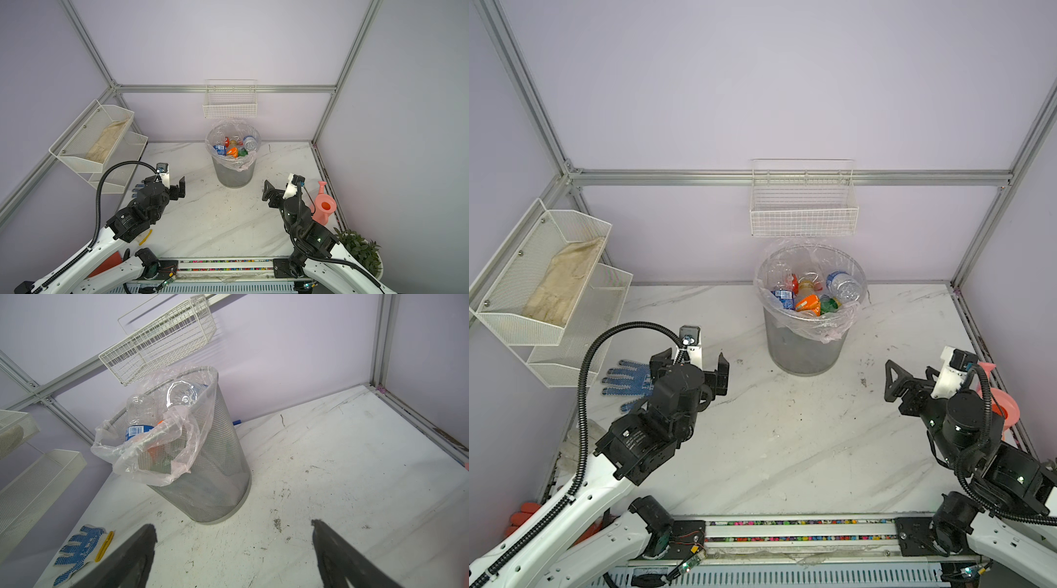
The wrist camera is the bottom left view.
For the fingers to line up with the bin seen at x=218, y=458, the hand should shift 0.023 m left.
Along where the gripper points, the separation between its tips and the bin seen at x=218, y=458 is 0.201 m.
